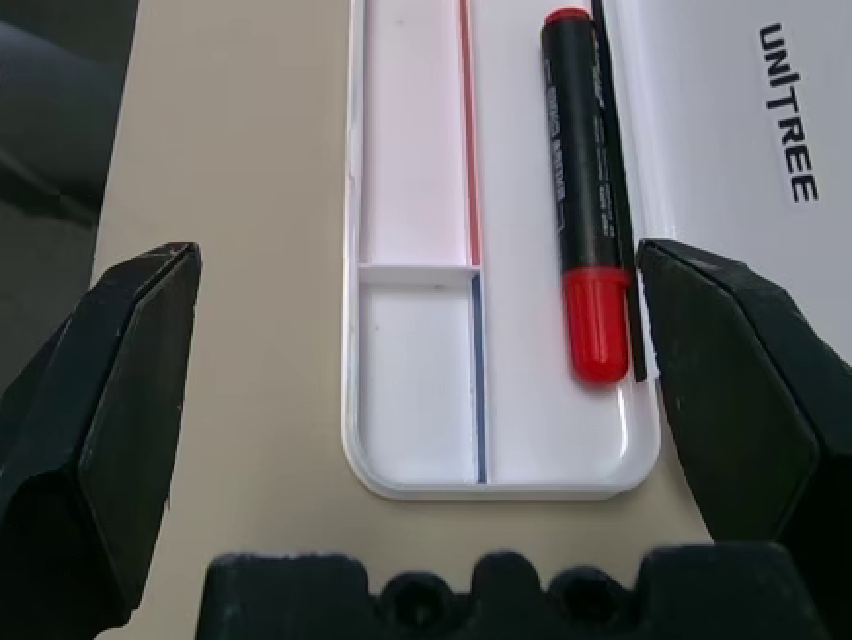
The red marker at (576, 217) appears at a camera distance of 23 cm.
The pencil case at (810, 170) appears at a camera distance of 20 cm.
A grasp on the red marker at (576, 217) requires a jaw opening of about 2 cm.
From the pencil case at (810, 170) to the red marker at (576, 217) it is 6 cm.
